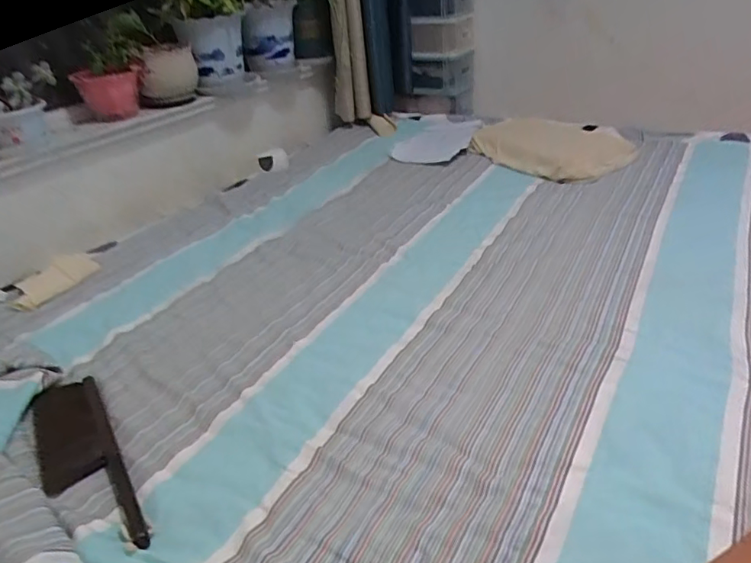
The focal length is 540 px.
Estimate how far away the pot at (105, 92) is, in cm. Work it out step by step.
Edges: (68, 78), (140, 78)
Physical span across the view: about 16.9 cm
Span in the image = 140 - 68 = 72 px
Depth = focal length * physical span / span in the image = 540 * 16.9 / 72 = 126.8 cm
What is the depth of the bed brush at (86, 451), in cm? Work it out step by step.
Edges: (85, 377), (146, 549)
Physical span across the view: about 24.1 cm
Span in the image = sqrt((146 - 85)^2 + (549 - 377)^2) = 182 px
Depth = focal length * physical span / span in the image = 540 * 24.1 / 182 = 71.5 cm
